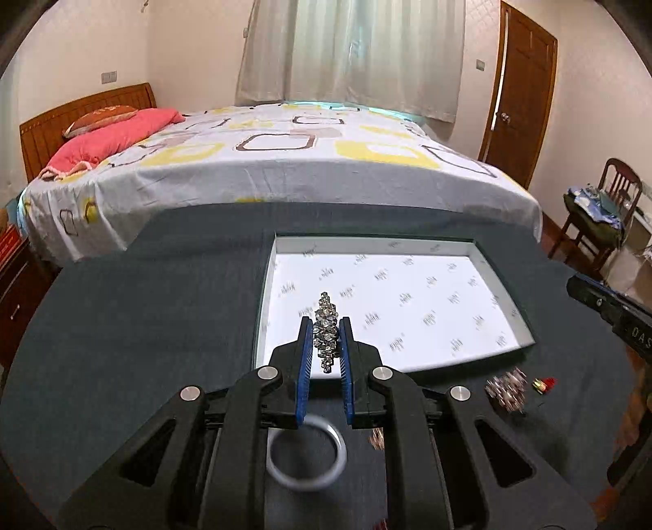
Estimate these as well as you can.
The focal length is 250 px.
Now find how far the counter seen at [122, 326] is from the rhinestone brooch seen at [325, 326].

About 28.5 cm apart.

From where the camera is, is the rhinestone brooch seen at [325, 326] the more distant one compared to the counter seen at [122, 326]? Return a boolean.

False

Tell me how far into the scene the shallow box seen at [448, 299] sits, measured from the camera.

It's roughly 31.0 cm from the lens.

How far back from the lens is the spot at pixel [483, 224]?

It's roughly 52.0 cm from the lens.

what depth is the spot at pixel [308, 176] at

Looks like 51.9 cm.

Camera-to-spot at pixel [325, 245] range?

That's 36.0 cm.

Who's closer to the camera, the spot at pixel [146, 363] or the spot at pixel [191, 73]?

The spot at pixel [146, 363] is closest.

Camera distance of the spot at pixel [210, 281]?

Roughly 31.3 cm.

